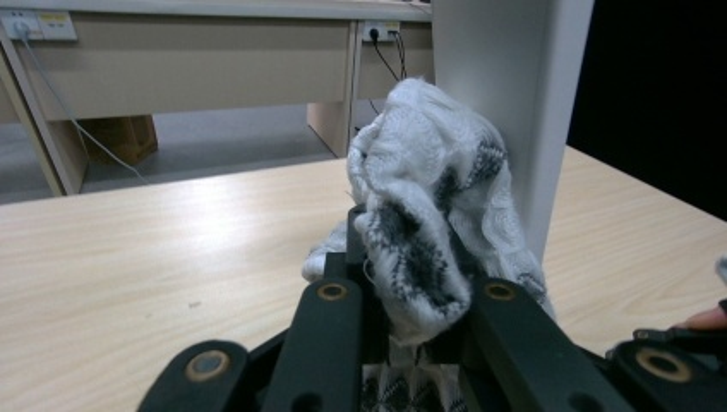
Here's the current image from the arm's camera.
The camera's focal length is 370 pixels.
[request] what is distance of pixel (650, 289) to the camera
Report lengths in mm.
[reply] 356 mm.
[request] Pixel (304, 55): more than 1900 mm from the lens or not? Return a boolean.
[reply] False
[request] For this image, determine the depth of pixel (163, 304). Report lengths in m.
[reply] 0.291 m.
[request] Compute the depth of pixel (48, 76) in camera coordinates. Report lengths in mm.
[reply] 1224 mm.
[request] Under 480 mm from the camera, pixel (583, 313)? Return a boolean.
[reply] True
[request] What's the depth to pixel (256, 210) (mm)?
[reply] 409 mm.
